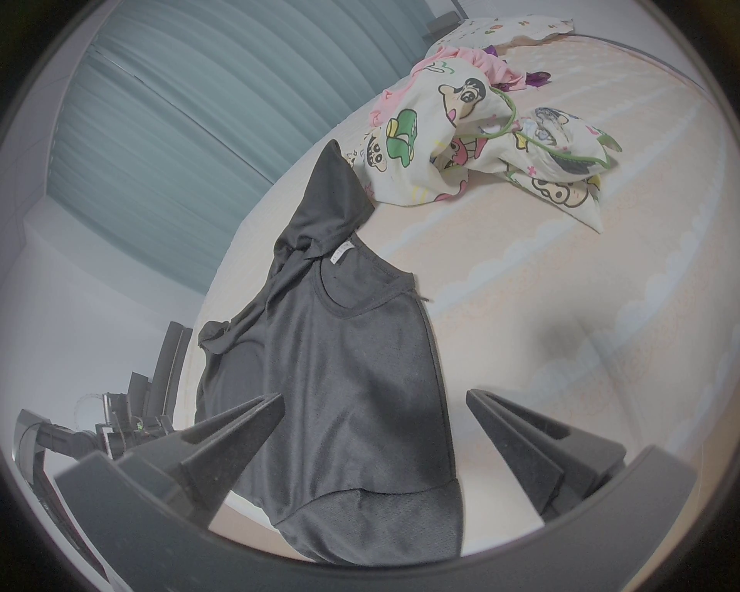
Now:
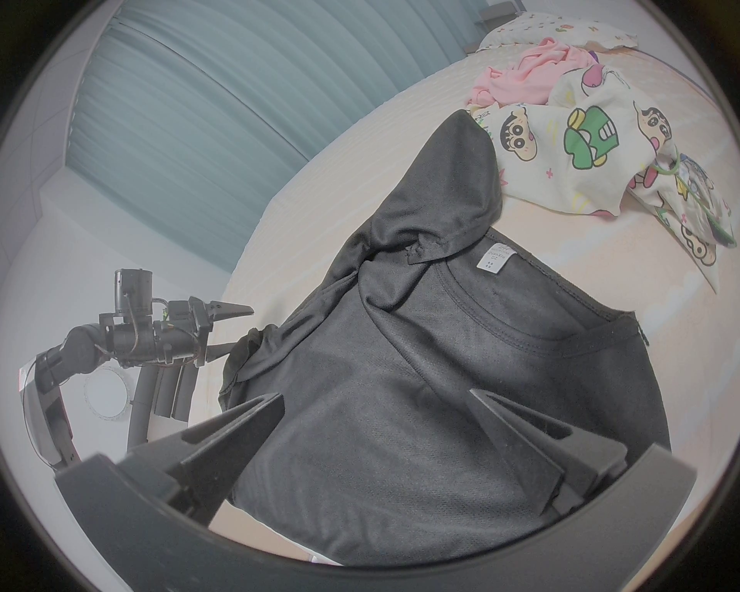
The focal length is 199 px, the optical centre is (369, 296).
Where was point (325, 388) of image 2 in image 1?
[254, 363]
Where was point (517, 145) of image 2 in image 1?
[377, 160]
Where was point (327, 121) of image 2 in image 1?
[290, 145]
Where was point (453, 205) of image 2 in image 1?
[328, 217]
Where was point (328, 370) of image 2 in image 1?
[257, 350]
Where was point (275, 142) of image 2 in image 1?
[243, 167]
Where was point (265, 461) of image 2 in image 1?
hidden
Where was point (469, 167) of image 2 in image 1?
[336, 187]
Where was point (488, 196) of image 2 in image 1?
[349, 209]
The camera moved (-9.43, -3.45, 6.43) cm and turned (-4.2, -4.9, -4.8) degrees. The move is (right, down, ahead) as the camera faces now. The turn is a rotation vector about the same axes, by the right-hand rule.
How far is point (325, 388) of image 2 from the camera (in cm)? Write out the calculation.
Same point in image 1: (254, 363)
Lens distortion: too large to triangulate
Estimated depth ≈ 19.2 cm
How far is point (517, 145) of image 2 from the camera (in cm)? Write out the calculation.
Same point in image 1: (377, 160)
Lens distortion: too large to triangulate
Estimated depth ≈ 12.7 cm
